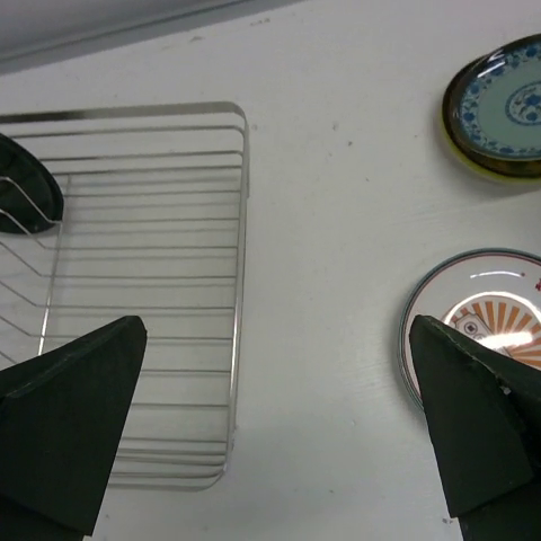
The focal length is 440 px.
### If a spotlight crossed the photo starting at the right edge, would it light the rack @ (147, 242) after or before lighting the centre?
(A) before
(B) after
B

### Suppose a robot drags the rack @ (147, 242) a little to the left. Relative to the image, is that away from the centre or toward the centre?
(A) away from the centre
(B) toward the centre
A

